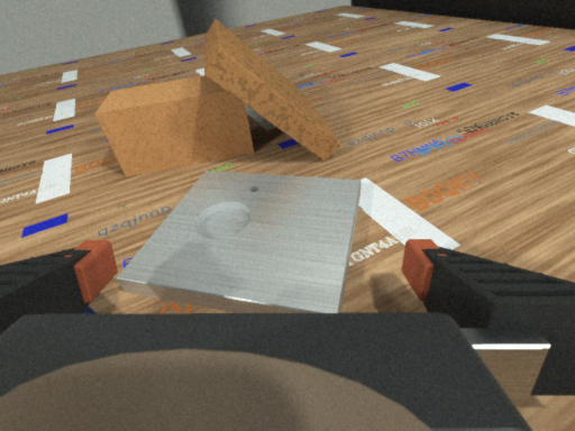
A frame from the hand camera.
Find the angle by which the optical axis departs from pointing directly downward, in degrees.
51
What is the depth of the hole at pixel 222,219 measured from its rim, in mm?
5
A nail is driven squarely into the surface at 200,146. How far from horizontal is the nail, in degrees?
0
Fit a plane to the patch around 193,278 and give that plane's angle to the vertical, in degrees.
90
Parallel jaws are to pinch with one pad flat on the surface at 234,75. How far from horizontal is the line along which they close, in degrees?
0
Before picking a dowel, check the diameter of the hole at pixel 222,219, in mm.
29
